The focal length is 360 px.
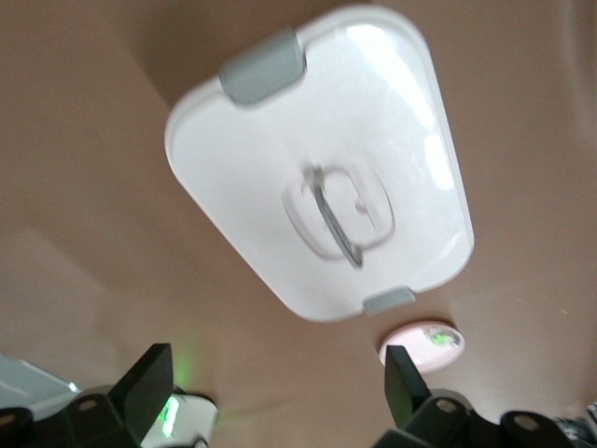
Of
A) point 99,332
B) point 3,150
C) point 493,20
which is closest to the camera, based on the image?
point 493,20

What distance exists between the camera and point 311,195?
13.83 inches

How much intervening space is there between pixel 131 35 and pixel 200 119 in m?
0.183

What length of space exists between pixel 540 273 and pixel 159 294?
0.715 m

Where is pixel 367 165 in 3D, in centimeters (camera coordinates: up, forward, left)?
(5.7, 33.3, -6.0)

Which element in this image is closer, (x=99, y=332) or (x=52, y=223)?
(x=52, y=223)

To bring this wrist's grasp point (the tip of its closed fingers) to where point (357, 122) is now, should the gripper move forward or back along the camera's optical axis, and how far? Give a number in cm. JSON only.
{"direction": "forward", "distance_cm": 14.1}

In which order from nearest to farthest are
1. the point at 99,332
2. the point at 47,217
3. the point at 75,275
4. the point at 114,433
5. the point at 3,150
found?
the point at 114,433
the point at 3,150
the point at 47,217
the point at 75,275
the point at 99,332

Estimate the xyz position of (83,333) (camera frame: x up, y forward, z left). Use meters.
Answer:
(-0.210, 0.711, 0.433)

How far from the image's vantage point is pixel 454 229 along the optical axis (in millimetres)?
389

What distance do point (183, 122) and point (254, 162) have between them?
0.222 feet

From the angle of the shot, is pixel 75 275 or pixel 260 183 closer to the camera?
pixel 260 183

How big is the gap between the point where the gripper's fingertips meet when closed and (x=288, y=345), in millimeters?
649

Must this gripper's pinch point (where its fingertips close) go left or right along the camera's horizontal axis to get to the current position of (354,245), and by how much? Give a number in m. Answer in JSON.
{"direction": "right", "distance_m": 0.068}

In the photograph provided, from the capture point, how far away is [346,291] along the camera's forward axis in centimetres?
44.4

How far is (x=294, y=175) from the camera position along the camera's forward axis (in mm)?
335

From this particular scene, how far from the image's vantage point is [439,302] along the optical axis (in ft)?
2.378

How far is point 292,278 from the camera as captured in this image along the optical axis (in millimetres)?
425

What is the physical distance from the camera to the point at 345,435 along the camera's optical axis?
3.686 feet

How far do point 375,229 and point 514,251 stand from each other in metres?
0.399

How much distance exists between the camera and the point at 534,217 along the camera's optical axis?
1.946 feet

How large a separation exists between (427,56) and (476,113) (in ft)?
0.768

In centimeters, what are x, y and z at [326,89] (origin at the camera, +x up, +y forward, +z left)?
(11.0, 28.5, -1.9)

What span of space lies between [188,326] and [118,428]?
67.0 centimetres

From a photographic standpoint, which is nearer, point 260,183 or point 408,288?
point 260,183

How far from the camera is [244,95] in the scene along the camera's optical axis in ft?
0.921

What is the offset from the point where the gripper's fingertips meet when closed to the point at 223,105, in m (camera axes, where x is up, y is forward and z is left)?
(0.159, 0.123, 0.052)
